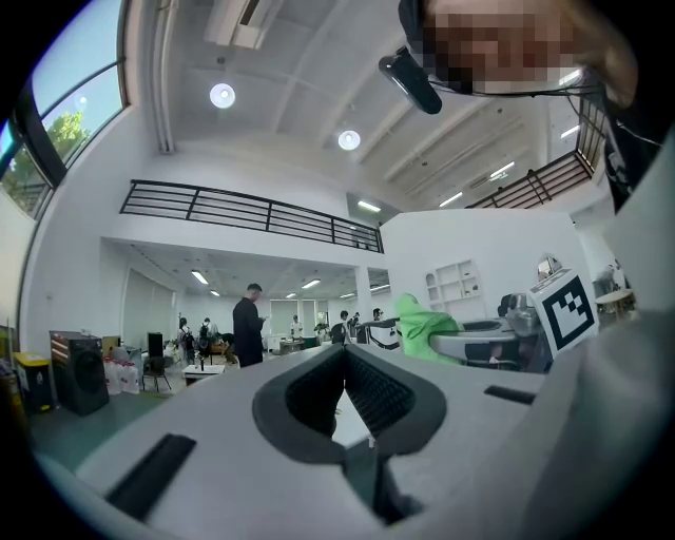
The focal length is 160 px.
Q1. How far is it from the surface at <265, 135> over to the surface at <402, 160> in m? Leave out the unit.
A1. 4.43

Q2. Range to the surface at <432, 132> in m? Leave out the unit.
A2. 3.67

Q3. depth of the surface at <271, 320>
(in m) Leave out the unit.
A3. 6.42

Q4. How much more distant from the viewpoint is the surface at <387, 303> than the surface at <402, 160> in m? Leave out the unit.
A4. 1.56

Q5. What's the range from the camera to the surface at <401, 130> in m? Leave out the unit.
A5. 3.76

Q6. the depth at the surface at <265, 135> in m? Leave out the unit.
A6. 3.28

